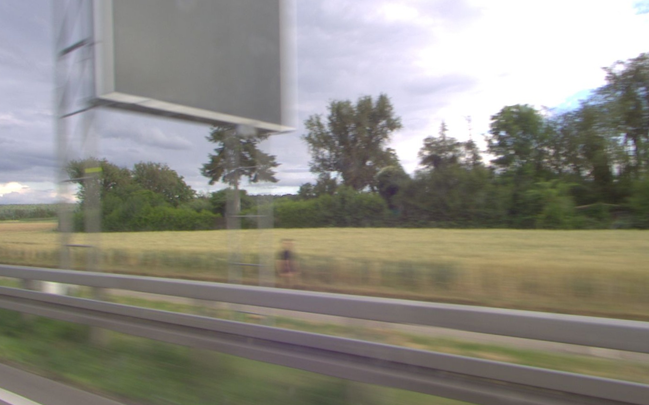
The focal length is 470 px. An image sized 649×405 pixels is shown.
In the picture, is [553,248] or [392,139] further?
[392,139]

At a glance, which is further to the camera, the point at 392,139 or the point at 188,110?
the point at 392,139

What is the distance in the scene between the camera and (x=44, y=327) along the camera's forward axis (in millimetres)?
6973

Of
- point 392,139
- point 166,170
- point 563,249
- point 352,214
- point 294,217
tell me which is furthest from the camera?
point 166,170

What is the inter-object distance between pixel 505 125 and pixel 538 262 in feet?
94.5

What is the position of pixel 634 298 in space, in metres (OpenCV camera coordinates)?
(7.38, 2.18, 10.51)

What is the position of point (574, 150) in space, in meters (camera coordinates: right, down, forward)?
(21.11, -4.26, 37.99)

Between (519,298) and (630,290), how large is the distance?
2584mm

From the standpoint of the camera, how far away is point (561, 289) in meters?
11.4

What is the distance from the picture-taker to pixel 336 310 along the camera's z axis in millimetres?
12680

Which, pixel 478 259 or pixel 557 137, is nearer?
pixel 478 259

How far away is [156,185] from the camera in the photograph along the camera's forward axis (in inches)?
3059

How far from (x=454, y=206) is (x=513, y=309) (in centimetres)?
2529

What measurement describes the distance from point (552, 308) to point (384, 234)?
16.3 metres

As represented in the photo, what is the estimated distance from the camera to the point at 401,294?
13264mm

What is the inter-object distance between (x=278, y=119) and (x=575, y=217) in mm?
28426

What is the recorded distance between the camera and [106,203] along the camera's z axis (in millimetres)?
62360

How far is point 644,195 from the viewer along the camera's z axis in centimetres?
2938

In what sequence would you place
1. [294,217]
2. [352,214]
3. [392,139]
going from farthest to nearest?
1. [392,139]
2. [294,217]
3. [352,214]

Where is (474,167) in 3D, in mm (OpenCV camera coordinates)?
(13483, -3061, 40947)

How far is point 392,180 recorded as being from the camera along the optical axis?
46699mm

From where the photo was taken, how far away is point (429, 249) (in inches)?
684

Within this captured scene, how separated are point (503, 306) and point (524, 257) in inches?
125
